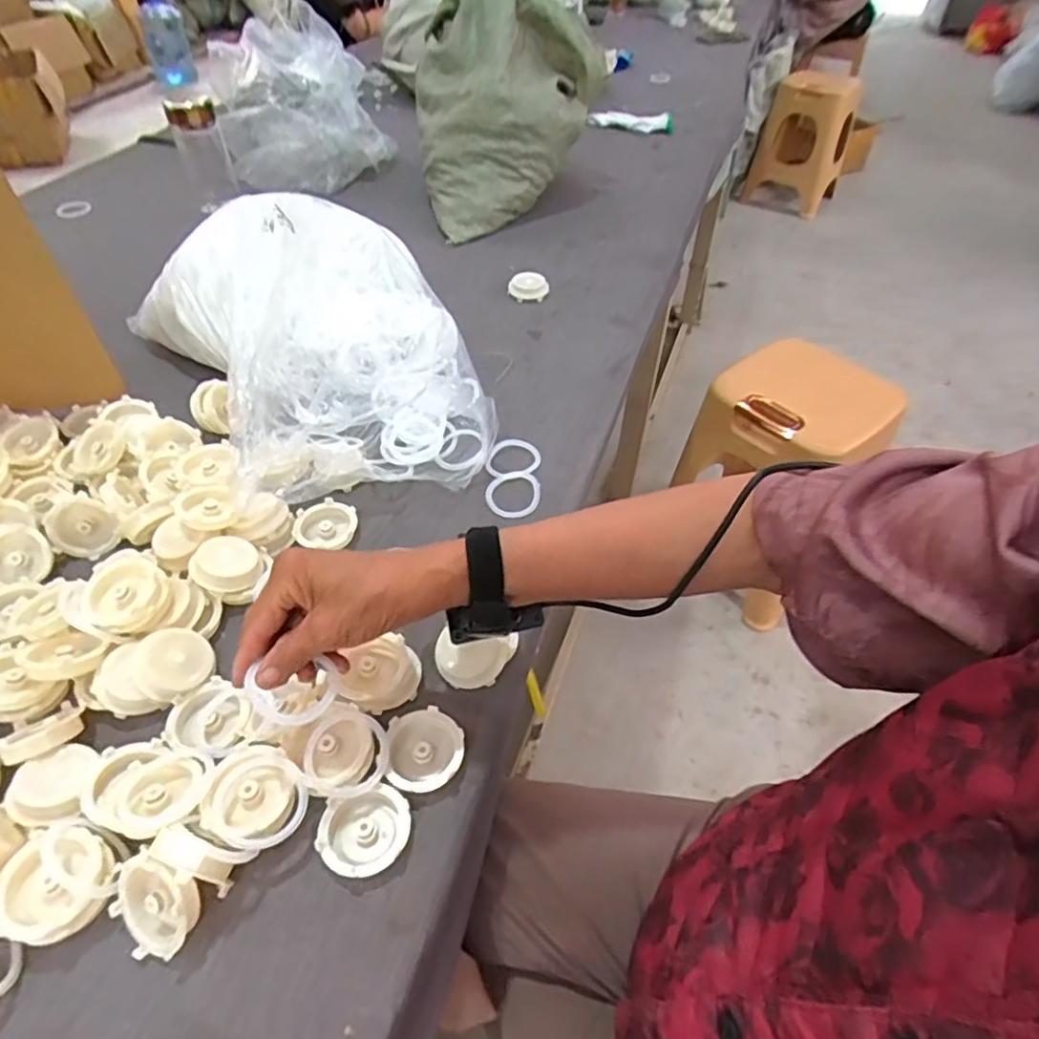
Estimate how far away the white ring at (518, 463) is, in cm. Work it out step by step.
Edge pixels: (485, 464), (540, 464)
True size ≈ 6.0 cm
Size in the image = 540 - 485 = 55 px
Focal length ≈ 630 px
Depth = focal length * true size / size in the image = 630 * 6.0 / 55 = 68.7 cm
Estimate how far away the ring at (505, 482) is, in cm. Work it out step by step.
Edge pixels: (484, 494), (541, 494)
True size ≈ 5.8 cm
Size in the image = 541 - 484 = 57 px
Depth = focal length * true size / size in the image = 630 * 5.8 / 57 = 64.1 cm
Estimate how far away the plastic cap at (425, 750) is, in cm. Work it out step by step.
Edge pixels: (425, 708), (425, 795)
True size ≈ 6.3 cm
Size in the image = 795 - 708 = 87 px
Depth = focal length * true size / size in the image = 630 * 6.3 / 87 = 45.6 cm
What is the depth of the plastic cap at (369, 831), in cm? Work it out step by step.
Edge pixels: (317, 829), (411, 829)
True size ≈ 6.3 cm
Size in the image = 411 - 317 = 94 px
Depth = focal length * true size / size in the image = 630 * 6.3 / 94 = 42.2 cm
